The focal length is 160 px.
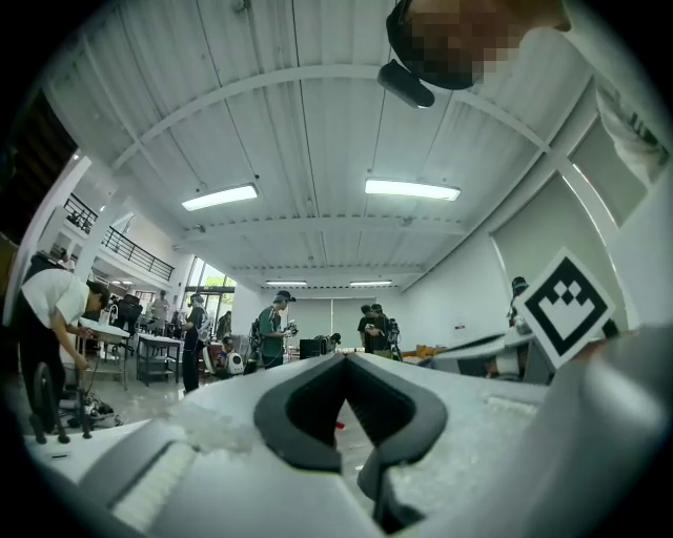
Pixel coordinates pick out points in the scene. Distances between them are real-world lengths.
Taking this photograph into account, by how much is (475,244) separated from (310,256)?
3376 millimetres

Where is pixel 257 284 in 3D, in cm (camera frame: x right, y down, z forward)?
(-279.8, 38.2, 482.3)

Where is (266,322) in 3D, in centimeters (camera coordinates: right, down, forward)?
(-92.5, 60.4, 177.9)

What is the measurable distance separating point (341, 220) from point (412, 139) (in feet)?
4.800

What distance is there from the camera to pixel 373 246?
10.510 ft

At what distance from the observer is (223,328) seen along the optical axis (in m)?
4.403

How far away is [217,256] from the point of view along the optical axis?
3375mm

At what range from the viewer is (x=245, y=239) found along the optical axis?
2.801 m

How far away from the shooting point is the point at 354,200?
210.1 centimetres

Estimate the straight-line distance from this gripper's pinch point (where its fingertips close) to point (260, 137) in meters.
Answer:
1.980

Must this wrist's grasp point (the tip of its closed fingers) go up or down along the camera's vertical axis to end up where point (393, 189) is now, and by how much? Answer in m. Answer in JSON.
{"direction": "up", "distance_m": 0.954}

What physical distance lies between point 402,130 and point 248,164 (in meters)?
1.700

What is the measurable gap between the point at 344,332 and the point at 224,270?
406.6cm

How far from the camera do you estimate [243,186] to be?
144.1 centimetres

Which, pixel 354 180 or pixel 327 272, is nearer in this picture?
pixel 354 180

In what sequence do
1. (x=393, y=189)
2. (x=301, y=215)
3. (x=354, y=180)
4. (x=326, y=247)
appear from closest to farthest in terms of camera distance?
1. (x=393, y=189)
2. (x=354, y=180)
3. (x=301, y=215)
4. (x=326, y=247)

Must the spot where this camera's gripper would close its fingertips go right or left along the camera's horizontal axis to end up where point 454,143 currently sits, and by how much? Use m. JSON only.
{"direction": "right", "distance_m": 1.205}

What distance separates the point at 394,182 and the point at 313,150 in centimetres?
91.6

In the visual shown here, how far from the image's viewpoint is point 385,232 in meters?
2.764

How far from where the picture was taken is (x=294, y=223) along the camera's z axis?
2375 millimetres

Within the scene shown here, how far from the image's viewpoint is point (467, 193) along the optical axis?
182.8 centimetres

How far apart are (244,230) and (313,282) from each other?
8.829 ft

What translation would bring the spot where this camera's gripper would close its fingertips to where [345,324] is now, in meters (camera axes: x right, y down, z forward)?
(0.087, 1.661, 5.006)

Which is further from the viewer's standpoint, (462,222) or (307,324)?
(307,324)

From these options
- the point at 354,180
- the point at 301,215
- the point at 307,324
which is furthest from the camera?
the point at 307,324

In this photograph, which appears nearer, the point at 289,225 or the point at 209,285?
the point at 289,225

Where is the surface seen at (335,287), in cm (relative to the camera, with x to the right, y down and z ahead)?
(-21.2, 48.0, 509.7)
